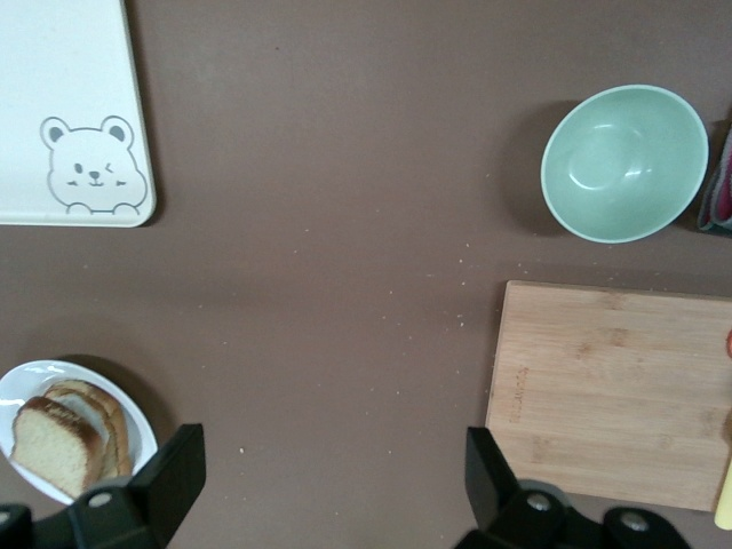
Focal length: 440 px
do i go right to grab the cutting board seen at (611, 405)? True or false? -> true
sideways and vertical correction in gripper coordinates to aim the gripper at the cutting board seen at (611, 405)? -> right by 26.0 cm; down by 10.4 cm
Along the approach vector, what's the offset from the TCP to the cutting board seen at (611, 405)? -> 27.1 cm
